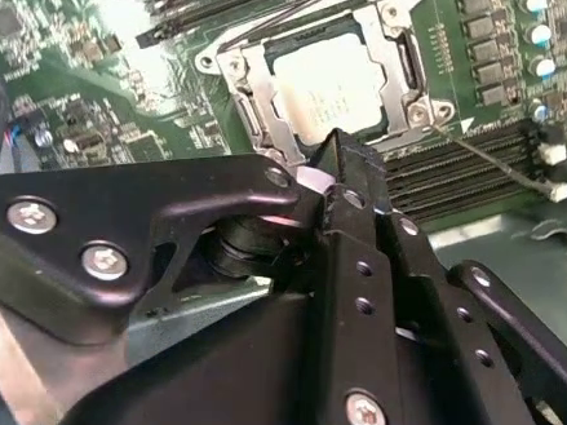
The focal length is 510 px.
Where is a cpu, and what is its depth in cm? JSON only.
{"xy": [327, 92], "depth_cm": 22.5}
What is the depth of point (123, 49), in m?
0.224
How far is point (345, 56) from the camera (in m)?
0.219
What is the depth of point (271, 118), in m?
0.233
